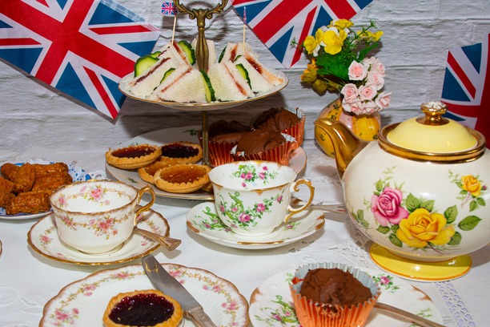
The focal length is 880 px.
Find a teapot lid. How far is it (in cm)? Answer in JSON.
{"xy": [432, 132], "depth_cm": 77.8}
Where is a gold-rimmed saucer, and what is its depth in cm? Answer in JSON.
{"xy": [74, 256], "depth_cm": 85.6}
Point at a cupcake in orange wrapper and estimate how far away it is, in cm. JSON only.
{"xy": [333, 300], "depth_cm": 72.0}
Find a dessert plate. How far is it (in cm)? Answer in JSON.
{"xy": [173, 137], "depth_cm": 112.7}
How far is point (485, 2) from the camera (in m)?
1.10
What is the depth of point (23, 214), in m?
0.94
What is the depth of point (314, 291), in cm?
72.9
